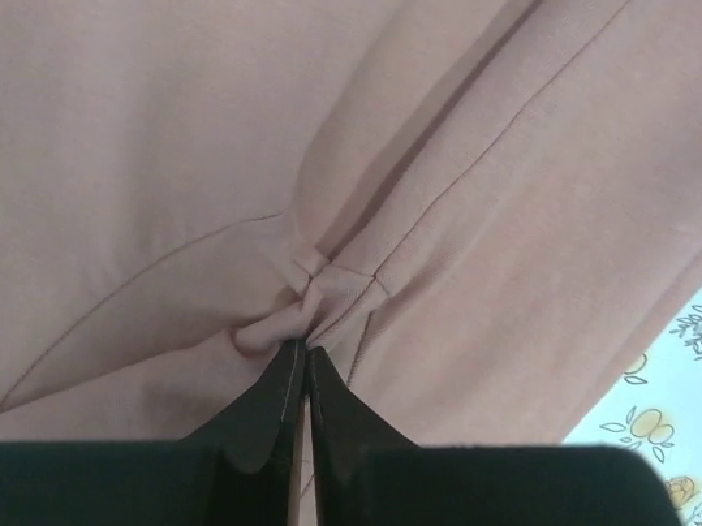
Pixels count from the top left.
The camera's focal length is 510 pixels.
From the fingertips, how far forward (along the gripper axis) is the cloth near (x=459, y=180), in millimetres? approximately 29 millimetres
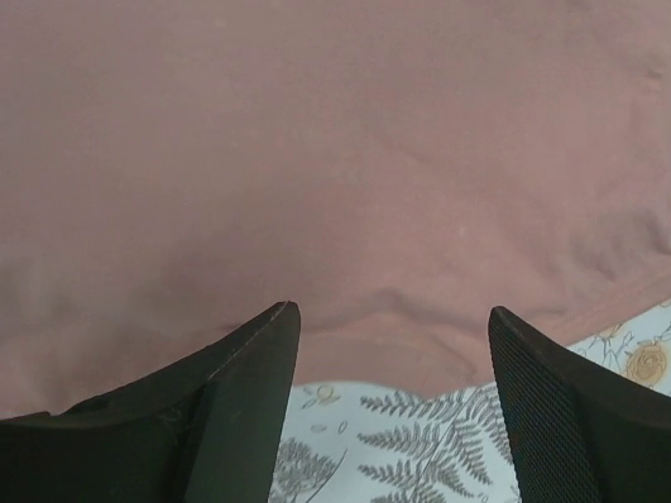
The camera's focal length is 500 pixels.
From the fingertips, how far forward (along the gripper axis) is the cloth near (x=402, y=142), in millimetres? approximately 110 millimetres
